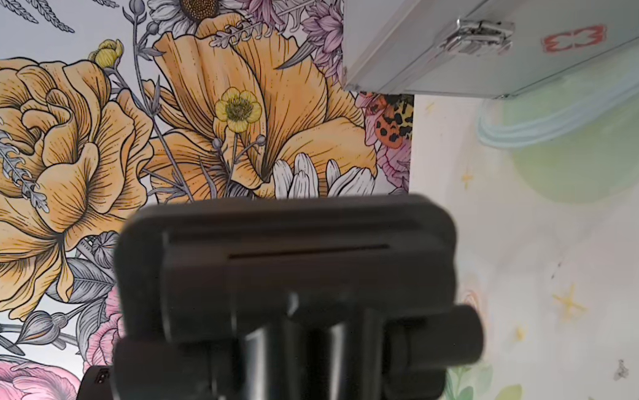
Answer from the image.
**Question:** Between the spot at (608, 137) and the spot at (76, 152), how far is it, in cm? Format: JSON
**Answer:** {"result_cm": 61.7}

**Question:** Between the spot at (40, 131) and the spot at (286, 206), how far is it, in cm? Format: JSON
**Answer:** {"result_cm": 63.6}

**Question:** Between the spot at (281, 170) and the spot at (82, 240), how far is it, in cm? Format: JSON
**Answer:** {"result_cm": 30.9}

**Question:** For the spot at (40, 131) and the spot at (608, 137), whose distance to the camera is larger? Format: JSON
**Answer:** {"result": "spot at (40, 131)"}

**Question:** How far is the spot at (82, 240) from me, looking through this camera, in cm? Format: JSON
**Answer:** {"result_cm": 59.7}

